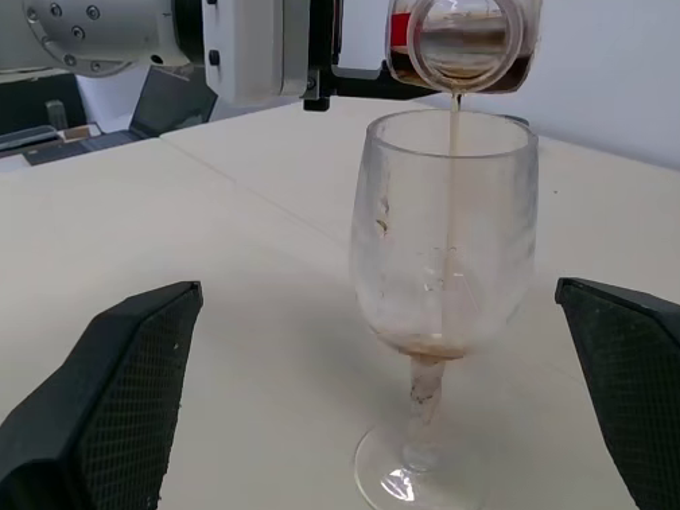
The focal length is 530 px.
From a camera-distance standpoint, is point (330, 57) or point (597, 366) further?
point (330, 57)

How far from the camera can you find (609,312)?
0.291ft

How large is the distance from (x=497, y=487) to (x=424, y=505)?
40 mm

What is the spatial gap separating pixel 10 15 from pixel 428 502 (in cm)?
30.1

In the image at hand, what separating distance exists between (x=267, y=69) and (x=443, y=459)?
0.220 meters

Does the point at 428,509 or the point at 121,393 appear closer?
the point at 121,393

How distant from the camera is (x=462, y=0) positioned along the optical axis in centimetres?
17.8

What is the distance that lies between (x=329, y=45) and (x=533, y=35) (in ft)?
0.253

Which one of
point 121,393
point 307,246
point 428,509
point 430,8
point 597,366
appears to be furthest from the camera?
point 307,246

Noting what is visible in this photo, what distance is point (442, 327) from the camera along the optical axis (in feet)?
0.675

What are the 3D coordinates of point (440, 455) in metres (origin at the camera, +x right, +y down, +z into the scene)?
(0.055, 0.110, 0.293)

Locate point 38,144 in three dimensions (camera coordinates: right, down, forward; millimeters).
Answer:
(-672, -246, 1154)

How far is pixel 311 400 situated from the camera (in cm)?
33.0

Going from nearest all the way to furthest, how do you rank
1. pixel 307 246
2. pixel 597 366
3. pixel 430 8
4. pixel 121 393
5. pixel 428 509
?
pixel 121 393 → pixel 597 366 → pixel 430 8 → pixel 428 509 → pixel 307 246

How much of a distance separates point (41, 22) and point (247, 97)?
10.7 cm

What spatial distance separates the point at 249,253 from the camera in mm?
486

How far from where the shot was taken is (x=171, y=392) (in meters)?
0.085

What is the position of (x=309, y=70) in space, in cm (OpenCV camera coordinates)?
(-1.3, -7.5, 21.4)

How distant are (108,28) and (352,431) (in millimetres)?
244

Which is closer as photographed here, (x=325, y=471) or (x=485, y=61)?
(x=485, y=61)

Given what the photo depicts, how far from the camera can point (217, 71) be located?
0.204 meters

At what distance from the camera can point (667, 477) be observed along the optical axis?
2.85 inches

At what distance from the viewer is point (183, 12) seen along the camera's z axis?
0.731ft
